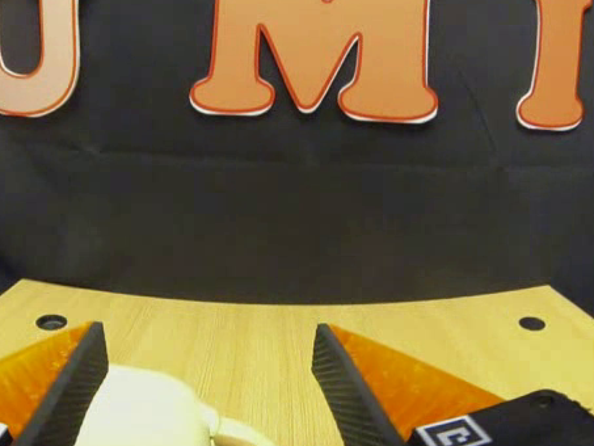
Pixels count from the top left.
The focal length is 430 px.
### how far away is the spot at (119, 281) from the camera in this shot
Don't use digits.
seven hundred seventy-four millimetres

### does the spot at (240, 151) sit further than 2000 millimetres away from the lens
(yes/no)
no

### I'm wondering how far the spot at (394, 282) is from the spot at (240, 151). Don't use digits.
four hundred twelve millimetres

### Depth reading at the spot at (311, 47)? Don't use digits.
five hundred sixty-two millimetres

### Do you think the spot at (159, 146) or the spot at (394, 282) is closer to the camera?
the spot at (159, 146)

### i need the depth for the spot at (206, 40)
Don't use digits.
five hundred fifty millimetres

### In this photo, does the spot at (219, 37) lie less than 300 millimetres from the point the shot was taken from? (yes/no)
no

